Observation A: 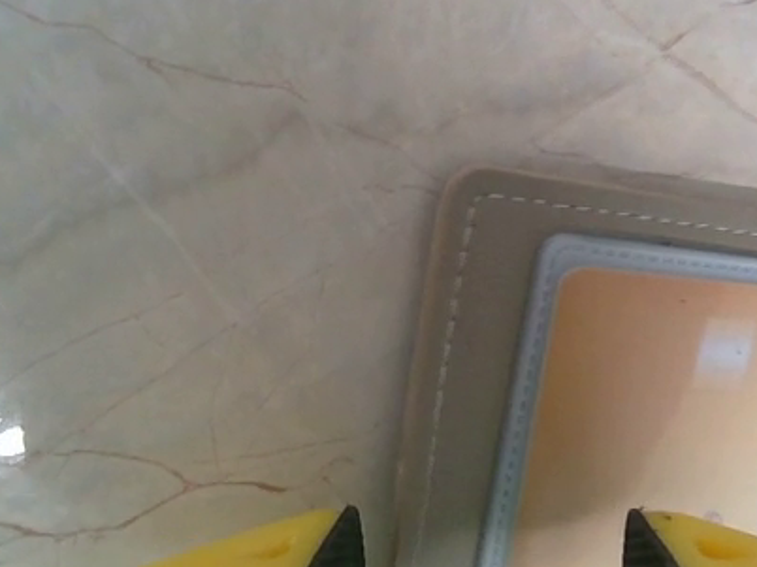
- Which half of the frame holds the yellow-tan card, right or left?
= right
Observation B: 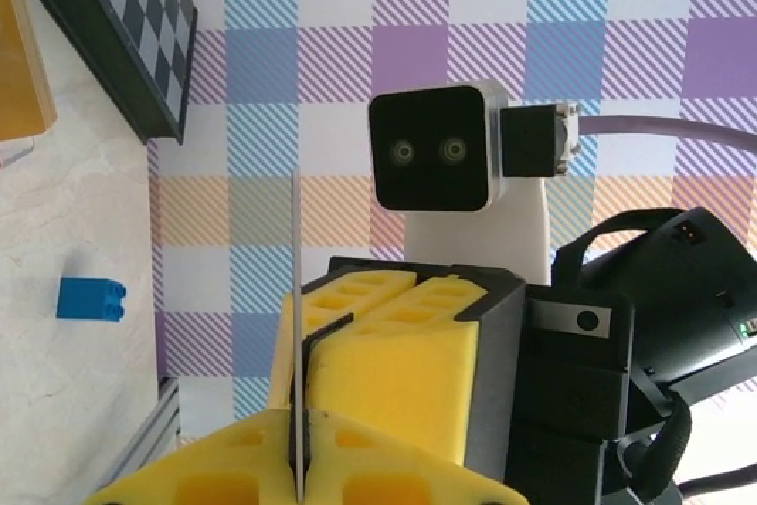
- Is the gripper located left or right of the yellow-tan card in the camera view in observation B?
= right
